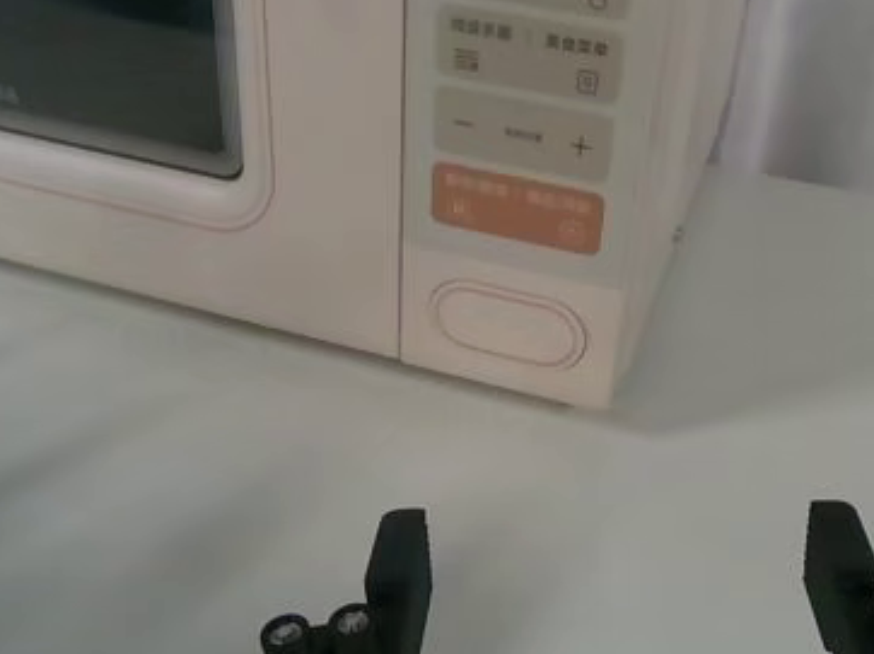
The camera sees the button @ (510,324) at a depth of 33.8 centimetres.
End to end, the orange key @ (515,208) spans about 5.9 centimetres.
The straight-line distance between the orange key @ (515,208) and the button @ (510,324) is 4.7 centimetres.
